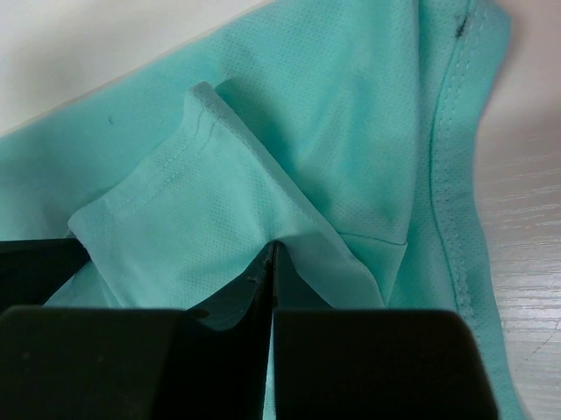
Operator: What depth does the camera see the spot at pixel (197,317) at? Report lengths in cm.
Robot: The depth is 7.1 cm.
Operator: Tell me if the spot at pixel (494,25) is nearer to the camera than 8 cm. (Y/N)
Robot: N
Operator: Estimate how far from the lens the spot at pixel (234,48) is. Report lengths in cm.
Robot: 13.5 cm from the camera.
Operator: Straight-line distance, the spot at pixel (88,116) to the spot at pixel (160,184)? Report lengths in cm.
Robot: Somewhere around 5.5 cm.
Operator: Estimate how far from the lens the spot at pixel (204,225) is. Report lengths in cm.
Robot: 15.8 cm, roughly.
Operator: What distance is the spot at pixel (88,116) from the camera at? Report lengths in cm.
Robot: About 17.3 cm from the camera.
